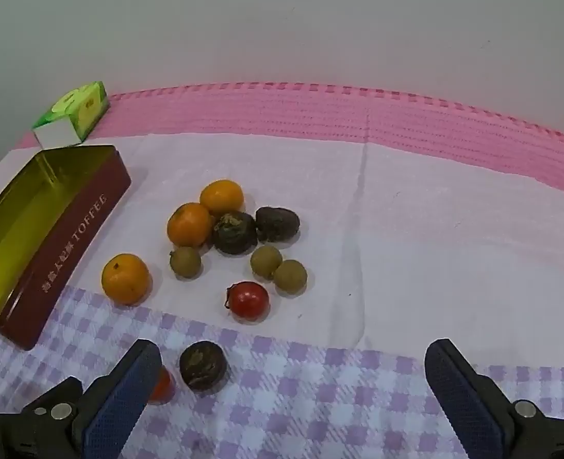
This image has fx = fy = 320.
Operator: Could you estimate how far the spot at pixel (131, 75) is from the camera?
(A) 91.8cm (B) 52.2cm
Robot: B
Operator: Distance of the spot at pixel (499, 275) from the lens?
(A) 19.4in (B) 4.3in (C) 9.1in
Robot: C
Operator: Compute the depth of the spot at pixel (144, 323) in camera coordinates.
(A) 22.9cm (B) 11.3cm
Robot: A
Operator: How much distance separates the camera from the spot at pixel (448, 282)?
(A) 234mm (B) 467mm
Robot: A
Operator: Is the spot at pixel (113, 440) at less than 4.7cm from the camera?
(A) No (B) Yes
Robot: A
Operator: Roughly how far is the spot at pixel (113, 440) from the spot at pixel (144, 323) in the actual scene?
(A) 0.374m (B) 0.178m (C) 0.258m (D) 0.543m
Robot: B
